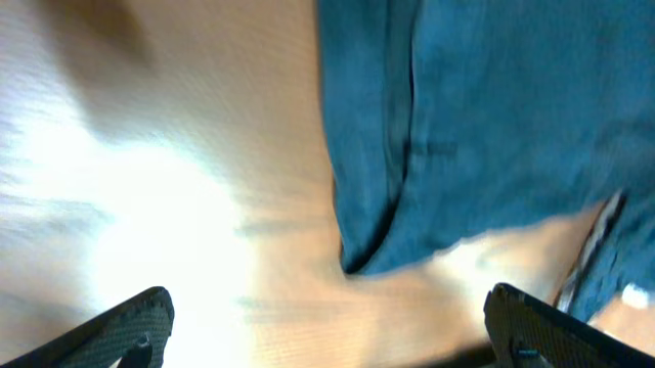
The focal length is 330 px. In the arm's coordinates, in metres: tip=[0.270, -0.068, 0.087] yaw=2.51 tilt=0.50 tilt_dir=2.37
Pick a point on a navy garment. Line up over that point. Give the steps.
Navy garment: at (489, 93)
Going straight down, the gripper lands at: (235, 162)
Gap right in the picture ≈ 0.184 m
Gap up in the picture ≈ 0.016 m
Picture right, in the arm's axes = (cos(yaw), sin(yaw)) = (cos(2.51), sin(2.51)) = (-0.807, 0.590)
Picture up, in the arm's axes = (-sin(yaw), cos(yaw)) = (-0.590, -0.807)
Move = gap right * picture right + gap up * picture up = 0.184 * (-0.807, 0.590) + 0.016 * (-0.590, -0.807) = (-0.158, 0.096) m
New position = tip + move = (0.270, -0.068) + (-0.158, 0.096) = (0.112, 0.028) m
Distance to move = sqrt((-0.158)^2 + 0.096^2) = 0.185 m
Lined up before moving (within 0.02 m)? 0.185 >= 0.02, so no
